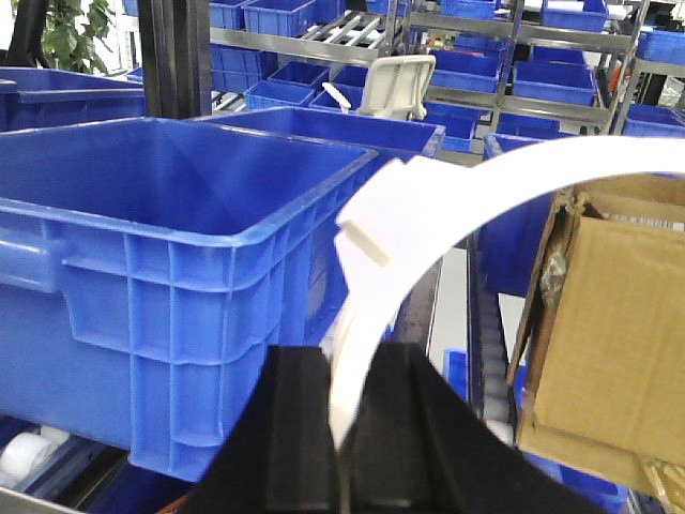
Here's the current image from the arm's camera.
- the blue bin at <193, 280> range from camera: 30 centimeters
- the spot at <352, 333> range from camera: 10 centimeters
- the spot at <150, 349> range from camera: 32 centimeters
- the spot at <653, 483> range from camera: 36 centimeters
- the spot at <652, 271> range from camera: 33 centimeters
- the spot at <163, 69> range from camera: 92 centimeters
